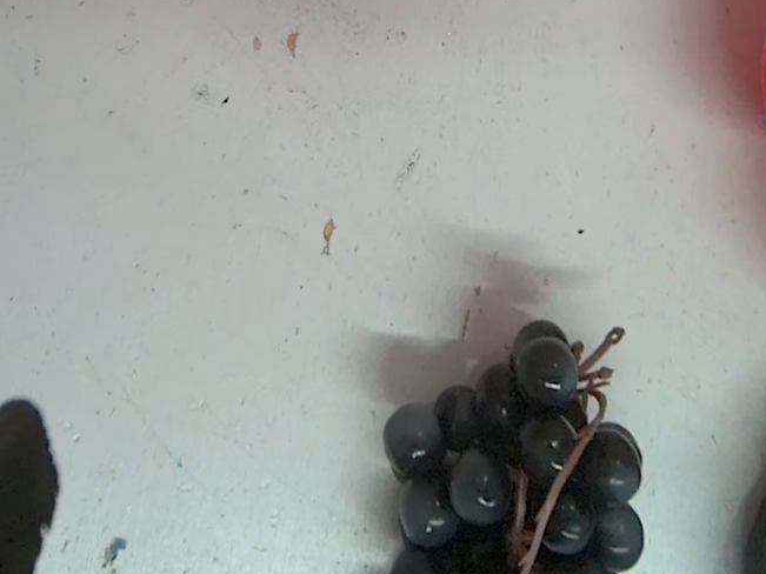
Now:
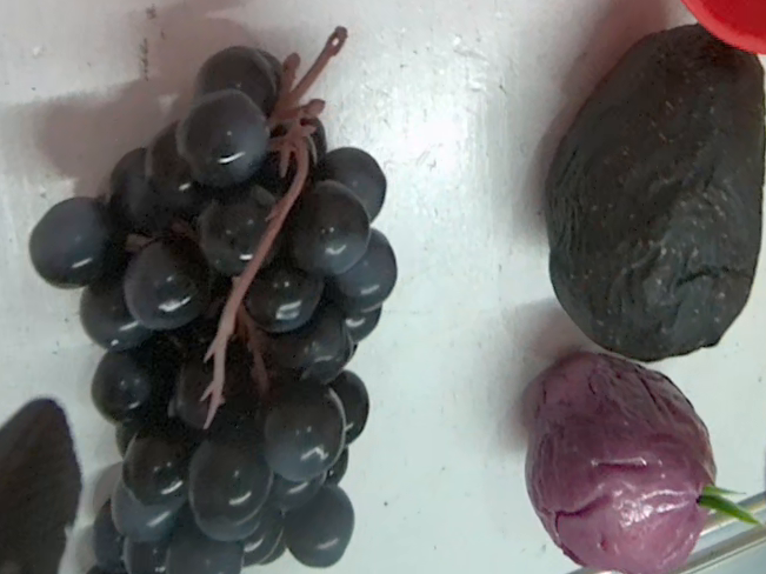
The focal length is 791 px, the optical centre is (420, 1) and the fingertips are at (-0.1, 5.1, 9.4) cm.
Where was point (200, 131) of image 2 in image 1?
[534, 360]
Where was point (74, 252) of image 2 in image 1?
[415, 443]
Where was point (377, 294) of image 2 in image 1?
[625, 558]
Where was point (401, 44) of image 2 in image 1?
[639, 371]
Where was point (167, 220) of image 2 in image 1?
[481, 440]
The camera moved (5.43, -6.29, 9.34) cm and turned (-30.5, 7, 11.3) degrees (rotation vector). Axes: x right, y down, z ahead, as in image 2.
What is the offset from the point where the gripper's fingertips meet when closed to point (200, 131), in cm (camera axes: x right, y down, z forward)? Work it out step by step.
Same point in image 1: (534, 360)
Lens distortion: small
Without the rotation = (534, 360) rotated by (30.5, -7, -11.3) degrees = (452, -100)
Disparity in x = 452 − 200 = 252 px
Pixels from centre = 452 − 420 = 32 px
Depth = (focal length × move right − pixels from centre × move ahead) ÷ disparity = (791 × 5.43 − 32 × 9.34) ÷ 252 = (4295.13 − 298.88) ÷ 252 = 3996.25 ÷ 252 = 15.9 cm
Right of the camera ≈ -4.4 cm
Down from the camera ≈ 2.4 cm
Offset = (right, down, depth) − fingertips = (-4.4, 2.4, 15.9) − (-0.1, 5.1, 9.4) = (-4.3, -2.7, 6.5) cm
Between the fingers? no
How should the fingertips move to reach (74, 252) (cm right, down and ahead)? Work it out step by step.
Same point in image 1: (415, 443)
Lens distortion: small
Without the rotation = (415, 443) rotated by (30.5, -7, -11.3) degrees = (360, -12)
Disparity in x = 360 − 74 = 286 px
Pixels from centre = 360 − 420 = -60 px
Depth = (focal length × move right − pixels from centre × move ahead) ÷ disparity = (791 × 5.43 − (-60) × 9.34) ÷ 286 = (4295.13 − (-560.4)) ÷ 286 = 4855.53 ÷ 286 = 17.0 cm
Right of the camera ≈ -7.5 cm
Down from the camera ≈ 5.0 cm
Offset = (right, down, depth) − fingertips = (-7.5, 5.0, 17.0) − (-0.1, 5.1, 9.4) = (-7.4, -0.1, 7.6) cm
Between the fingers? no
